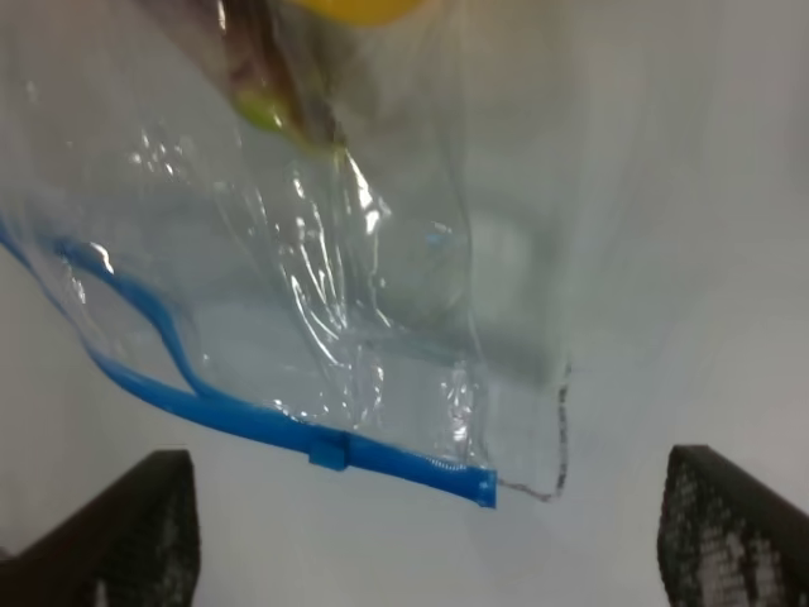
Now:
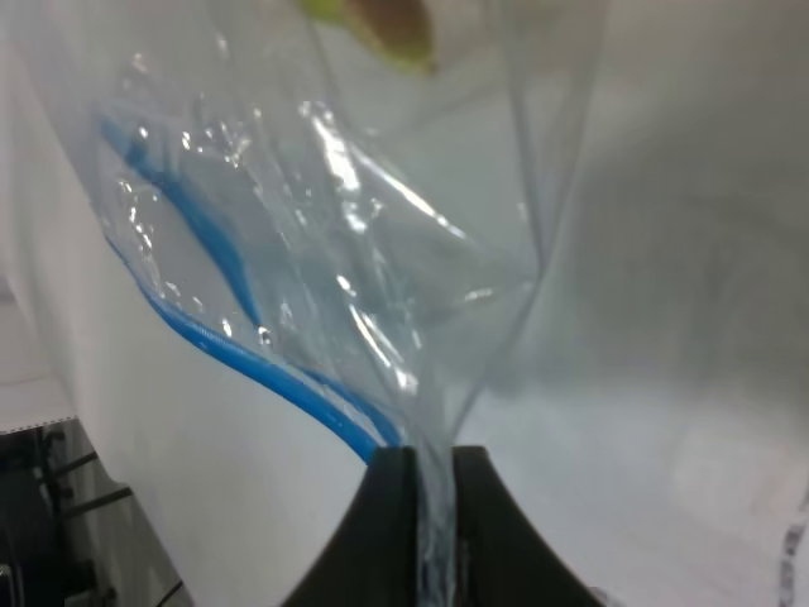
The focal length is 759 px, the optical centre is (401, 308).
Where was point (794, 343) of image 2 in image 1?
[569, 295]
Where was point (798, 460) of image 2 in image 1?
[577, 359]
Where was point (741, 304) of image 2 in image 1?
[541, 278]
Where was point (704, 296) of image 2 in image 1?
[521, 277]
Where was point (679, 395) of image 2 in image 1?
[511, 337]
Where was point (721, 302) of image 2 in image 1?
[530, 279]
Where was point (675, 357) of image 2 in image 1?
[508, 315]
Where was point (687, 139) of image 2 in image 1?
[505, 190]
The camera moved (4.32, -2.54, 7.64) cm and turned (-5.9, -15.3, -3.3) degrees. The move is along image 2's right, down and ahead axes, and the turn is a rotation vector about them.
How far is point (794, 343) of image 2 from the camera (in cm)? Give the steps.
Same point in image 1: (569, 295)
Lens distortion: small
With the camera's turn undone = (569, 295) rotated by (5.9, 15.3, 3.3) degrees = (806, 228)
Parallax in y = 228 - 343 = -115 px
Pixels from centre = 228 - 308 = -80 px
Depth = (focal length * move down - pixels from centre * move ahead) / parallax = (759 * (-2.54) - (-80) * 7.64) / (-115) = (-1927.86 - (-611.2)) / (-115) = -1316.66 / (-115) = 11.4 cm
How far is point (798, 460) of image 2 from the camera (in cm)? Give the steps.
Same point in image 1: (577, 359)
Lens distortion: small
With the camera's turn undone = (577, 359) rotated by (5.9, 15.3, 3.3) degrees = (809, 299)
Parallax in y = 299 - 460 = -161 px
Pixels from centre = 299 - 308 = -9 px
Depth = (focal length * move down - pixels from centre * move ahead) / parallax = (759 * (-2.54) - (-9) * 7.64) / (-161) = (-1927.86 - (-68.76)) / (-161) = -1859.1 / (-161) = 11.5 cm
